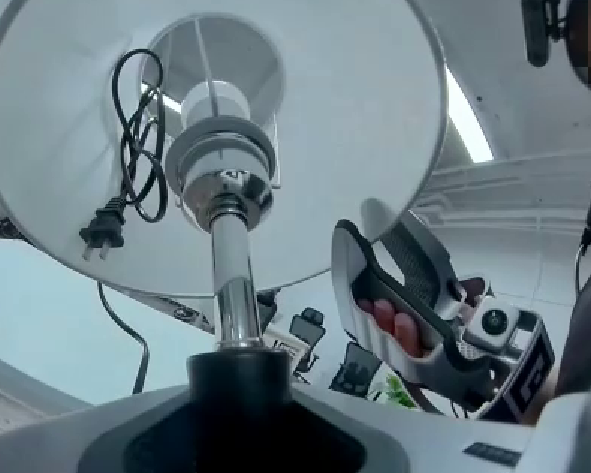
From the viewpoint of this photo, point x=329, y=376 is 3205 mm away.
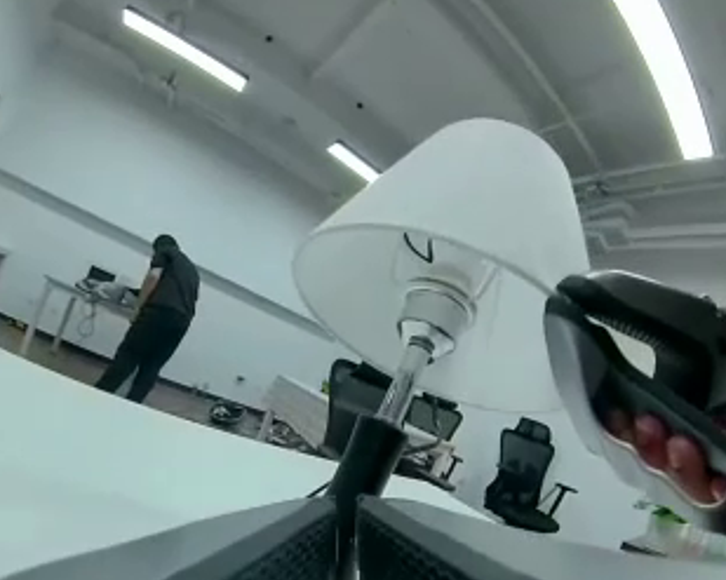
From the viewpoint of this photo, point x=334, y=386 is 1644 mm away.
